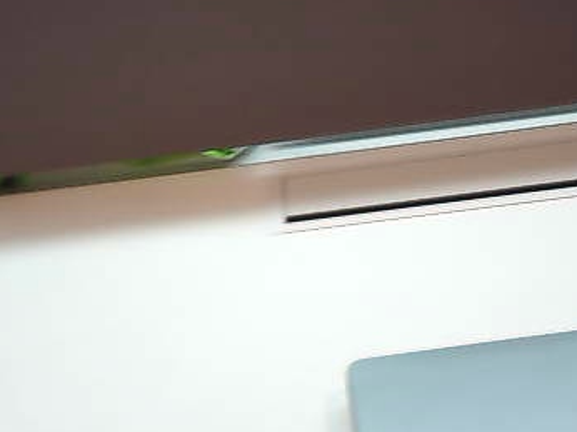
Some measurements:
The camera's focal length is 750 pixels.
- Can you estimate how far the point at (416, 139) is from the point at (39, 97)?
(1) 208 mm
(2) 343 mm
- (2)
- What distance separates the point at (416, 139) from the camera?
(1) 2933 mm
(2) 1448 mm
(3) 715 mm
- (3)
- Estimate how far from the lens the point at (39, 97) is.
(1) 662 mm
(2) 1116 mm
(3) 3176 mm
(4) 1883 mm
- (1)
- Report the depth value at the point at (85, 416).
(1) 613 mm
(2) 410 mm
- (2)
